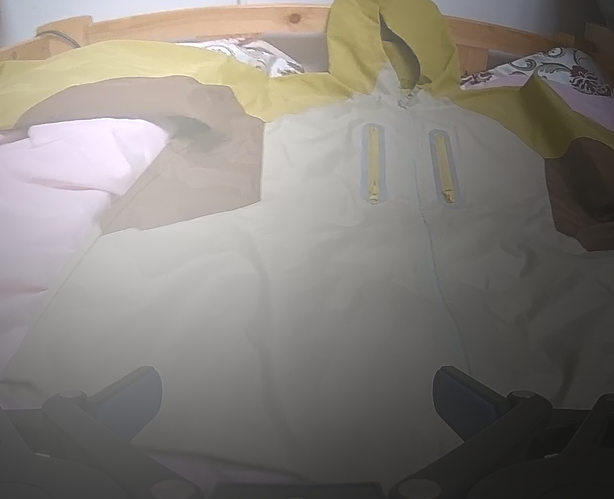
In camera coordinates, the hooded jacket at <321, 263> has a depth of thirty-six centimetres.
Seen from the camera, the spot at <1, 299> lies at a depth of twenty centimetres.
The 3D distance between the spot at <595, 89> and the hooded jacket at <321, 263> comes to sixty-three centimetres.
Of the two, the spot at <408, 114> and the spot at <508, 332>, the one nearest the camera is the spot at <508, 332>.
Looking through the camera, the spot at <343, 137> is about fifty-five centimetres away.
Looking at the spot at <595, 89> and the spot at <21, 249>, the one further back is the spot at <595, 89>.
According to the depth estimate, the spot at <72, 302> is twenty-three centimetres from the camera.
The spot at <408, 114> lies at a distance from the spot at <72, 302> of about fifty-three centimetres.
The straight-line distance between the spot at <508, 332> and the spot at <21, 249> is thirty-five centimetres.
